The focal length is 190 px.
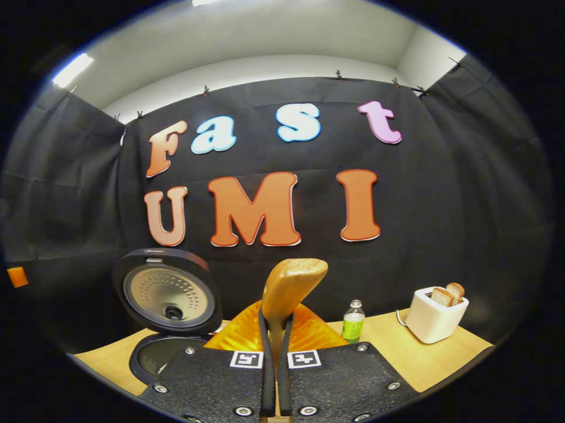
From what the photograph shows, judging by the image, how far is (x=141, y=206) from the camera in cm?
71.6

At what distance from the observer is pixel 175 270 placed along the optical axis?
270 millimetres

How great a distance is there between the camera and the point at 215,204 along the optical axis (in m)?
0.705

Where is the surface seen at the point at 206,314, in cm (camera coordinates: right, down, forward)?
(-14.8, 23.2, 30.3)

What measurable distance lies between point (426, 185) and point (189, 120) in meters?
1.136

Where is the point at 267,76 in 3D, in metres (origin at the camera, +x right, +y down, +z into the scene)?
(-0.073, -0.882, 0.815)

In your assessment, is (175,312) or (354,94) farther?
(354,94)

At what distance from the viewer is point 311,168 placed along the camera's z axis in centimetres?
68.2

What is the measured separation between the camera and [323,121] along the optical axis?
0.709 metres

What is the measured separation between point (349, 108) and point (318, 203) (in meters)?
0.536

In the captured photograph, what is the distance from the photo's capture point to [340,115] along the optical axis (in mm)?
707

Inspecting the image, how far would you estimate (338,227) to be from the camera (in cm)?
64.6

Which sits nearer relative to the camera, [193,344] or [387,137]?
[193,344]

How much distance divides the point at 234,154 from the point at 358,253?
0.647m

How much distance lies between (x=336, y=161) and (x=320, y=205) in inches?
8.05

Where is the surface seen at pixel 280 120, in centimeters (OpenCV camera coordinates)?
(-0.5, -44.8, 73.1)

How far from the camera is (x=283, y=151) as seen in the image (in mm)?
705

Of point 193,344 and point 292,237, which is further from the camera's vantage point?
point 292,237

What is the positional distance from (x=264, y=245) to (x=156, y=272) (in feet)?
1.422

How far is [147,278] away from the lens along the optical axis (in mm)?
261

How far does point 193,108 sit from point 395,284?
4.232 feet

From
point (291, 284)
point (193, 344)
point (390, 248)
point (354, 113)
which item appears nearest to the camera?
point (291, 284)

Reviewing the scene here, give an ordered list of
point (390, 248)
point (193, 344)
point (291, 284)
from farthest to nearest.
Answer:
point (390, 248) > point (193, 344) > point (291, 284)
